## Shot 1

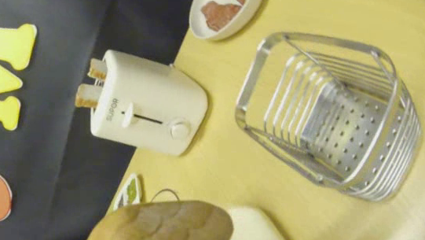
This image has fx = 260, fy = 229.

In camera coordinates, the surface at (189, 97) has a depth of 15.5in.
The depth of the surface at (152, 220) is 2.7in.
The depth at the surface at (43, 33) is 20.6in.
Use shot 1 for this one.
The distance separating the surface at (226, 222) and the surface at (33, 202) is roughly 33.8in.
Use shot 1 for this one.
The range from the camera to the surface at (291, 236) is 9.1in.
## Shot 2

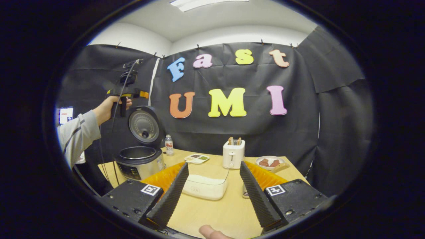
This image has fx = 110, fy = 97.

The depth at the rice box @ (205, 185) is 13.2in.
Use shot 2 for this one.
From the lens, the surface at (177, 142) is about 42.5in away.
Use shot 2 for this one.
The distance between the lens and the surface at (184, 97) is 42.6in.
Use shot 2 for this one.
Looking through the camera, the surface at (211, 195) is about 12.5in away.
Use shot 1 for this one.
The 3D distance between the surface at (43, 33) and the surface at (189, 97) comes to 18.1in.
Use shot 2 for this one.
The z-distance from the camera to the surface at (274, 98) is 32.6in.
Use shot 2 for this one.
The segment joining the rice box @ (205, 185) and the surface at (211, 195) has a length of 2.2in.
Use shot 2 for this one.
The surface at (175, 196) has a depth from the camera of 3.1in.
